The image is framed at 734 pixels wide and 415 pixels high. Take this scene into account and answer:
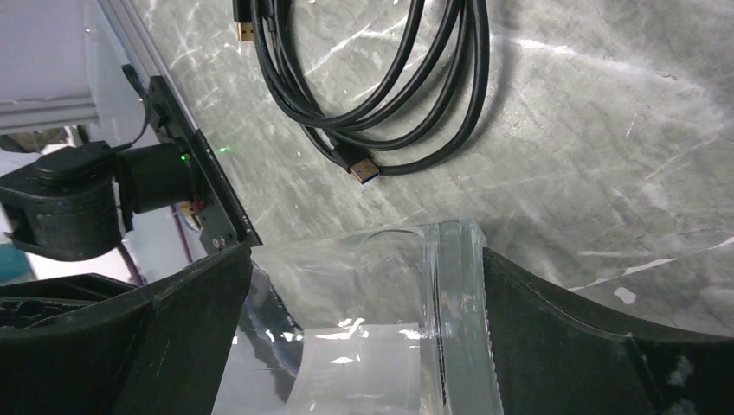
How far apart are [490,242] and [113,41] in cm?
50.3

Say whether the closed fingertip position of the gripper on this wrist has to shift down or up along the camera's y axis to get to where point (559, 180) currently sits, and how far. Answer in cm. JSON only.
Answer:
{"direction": "up", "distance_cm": 2.9}

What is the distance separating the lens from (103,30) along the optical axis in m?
0.46

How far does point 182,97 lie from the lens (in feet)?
1.24

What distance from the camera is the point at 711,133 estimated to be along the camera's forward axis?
11.7 cm

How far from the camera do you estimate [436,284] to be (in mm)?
147

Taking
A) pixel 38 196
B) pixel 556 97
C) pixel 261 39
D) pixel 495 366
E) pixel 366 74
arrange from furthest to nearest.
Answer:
pixel 38 196, pixel 261 39, pixel 366 74, pixel 556 97, pixel 495 366

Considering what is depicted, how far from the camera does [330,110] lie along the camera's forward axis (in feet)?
0.77

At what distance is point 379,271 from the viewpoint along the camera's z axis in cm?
16.0

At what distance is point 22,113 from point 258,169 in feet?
1.63

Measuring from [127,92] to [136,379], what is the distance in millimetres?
509

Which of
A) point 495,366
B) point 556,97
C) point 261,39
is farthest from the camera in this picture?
point 261,39

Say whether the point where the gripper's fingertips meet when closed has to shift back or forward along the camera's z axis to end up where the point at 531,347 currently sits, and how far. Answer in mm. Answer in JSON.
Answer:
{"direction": "back", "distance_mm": 59}

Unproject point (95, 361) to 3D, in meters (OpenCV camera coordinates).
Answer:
(-0.051, 0.029, 0.068)

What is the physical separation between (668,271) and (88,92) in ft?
2.51

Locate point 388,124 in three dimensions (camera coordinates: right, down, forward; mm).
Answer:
(8, -44, 205)

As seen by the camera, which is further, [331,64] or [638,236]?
[331,64]

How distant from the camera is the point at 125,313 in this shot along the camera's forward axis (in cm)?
7.9

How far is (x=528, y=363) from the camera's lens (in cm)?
9.2

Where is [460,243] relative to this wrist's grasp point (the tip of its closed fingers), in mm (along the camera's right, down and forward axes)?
(40, -4, 2)

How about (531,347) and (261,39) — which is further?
(261,39)

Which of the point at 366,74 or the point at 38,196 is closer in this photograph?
the point at 366,74

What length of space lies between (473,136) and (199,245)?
39.6 cm

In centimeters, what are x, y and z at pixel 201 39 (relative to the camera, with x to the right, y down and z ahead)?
(-14.6, -14.1, 31.6)

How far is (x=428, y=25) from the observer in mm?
171

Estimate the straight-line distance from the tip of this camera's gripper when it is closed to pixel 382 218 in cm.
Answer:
8.3

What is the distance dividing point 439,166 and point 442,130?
19mm
